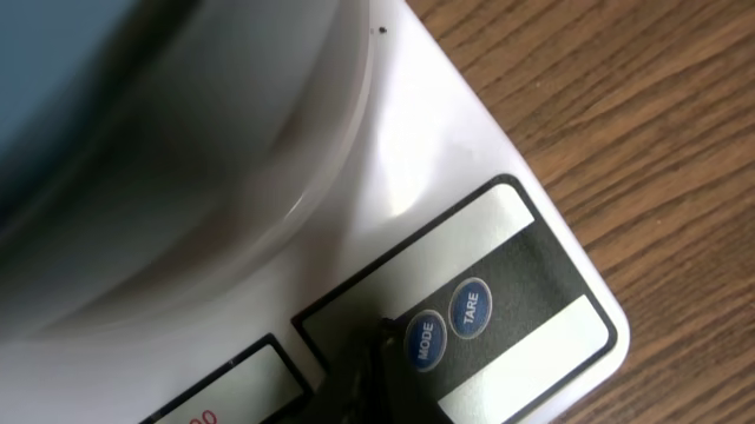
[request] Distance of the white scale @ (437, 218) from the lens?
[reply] 0.098 meters.
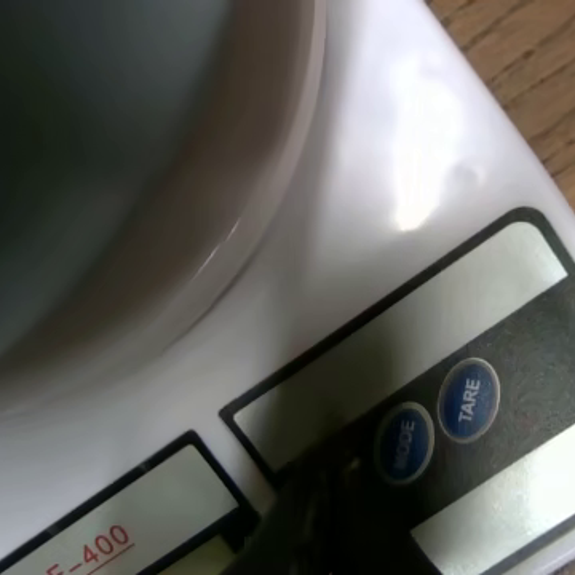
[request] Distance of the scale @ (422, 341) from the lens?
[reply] 0.093 meters.
